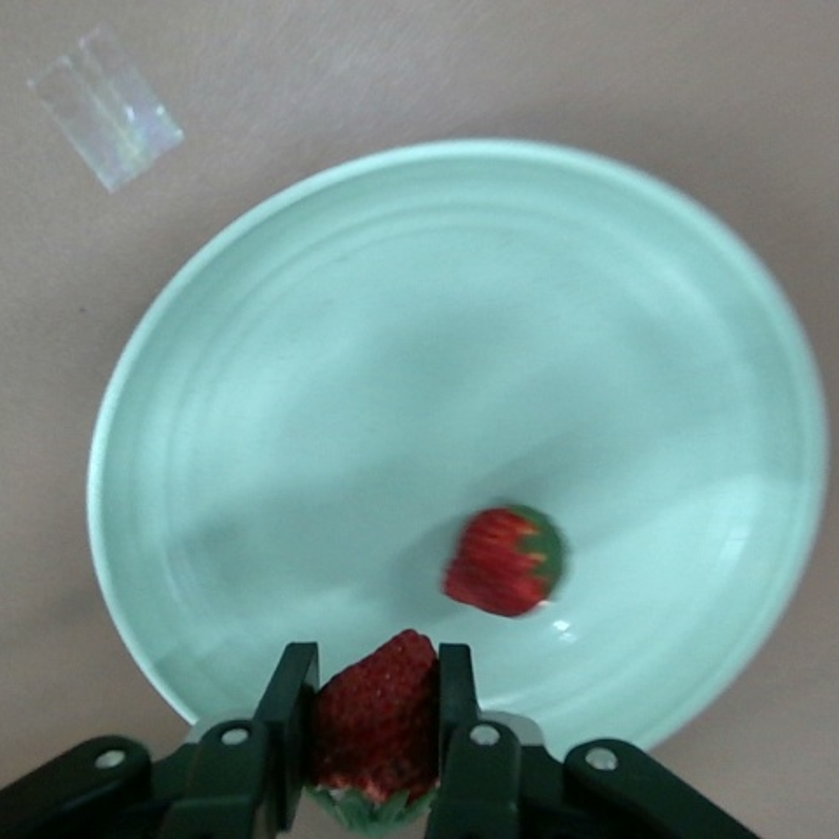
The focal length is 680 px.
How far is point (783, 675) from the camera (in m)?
0.245
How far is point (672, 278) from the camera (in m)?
0.179
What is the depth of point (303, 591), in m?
0.207
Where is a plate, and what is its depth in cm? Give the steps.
Position in the image: (378, 350)
Opposite edges: (96, 420), (826, 466)
Apparent size = sqrt((826 - 96)^2 + (466 - 420)^2) = 731 px
Real size ≈ 19.5 cm
Depth = focal length * real size / apparent size = 680 * 19.5 / 731 = 18.1 cm
